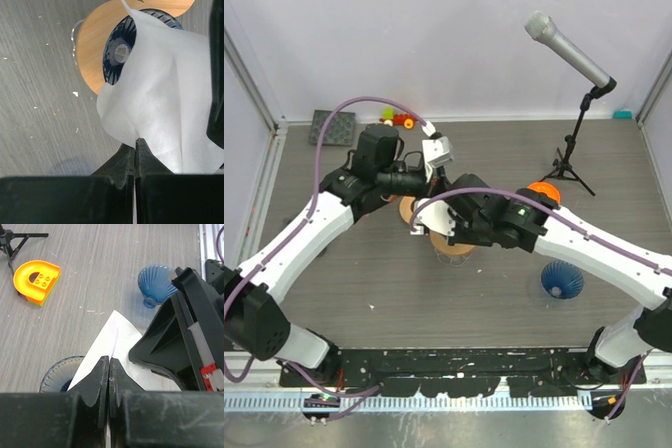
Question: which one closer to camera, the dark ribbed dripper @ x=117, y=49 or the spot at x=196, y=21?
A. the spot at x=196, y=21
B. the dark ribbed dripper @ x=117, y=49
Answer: B. the dark ribbed dripper @ x=117, y=49

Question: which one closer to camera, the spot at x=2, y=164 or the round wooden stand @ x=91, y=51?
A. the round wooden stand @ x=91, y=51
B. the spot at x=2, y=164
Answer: A. the round wooden stand @ x=91, y=51

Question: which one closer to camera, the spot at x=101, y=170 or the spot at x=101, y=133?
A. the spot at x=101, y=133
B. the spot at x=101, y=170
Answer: B. the spot at x=101, y=170

